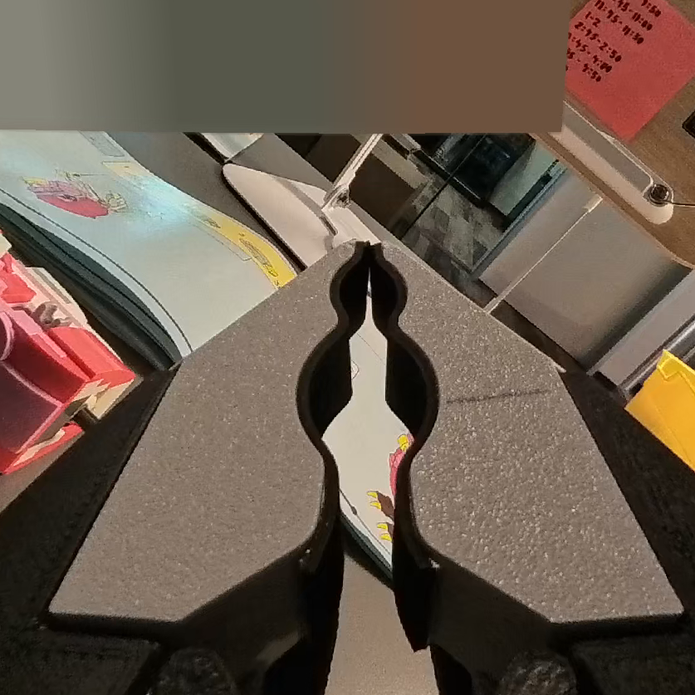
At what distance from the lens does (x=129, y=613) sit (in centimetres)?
6.8

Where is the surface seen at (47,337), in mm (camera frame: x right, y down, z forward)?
(-72, -3, 165)

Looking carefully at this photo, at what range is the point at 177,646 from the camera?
66 mm

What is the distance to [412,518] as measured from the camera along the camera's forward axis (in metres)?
0.076

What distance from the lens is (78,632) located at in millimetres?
67

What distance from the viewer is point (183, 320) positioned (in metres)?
0.246

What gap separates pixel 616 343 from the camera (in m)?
4.153

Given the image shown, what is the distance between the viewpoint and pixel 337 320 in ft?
0.350

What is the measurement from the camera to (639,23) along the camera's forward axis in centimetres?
38.8

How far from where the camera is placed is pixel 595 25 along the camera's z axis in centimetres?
39.2

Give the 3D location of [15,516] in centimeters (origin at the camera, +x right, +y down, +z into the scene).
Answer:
(-3.7, 1.8, 7.8)
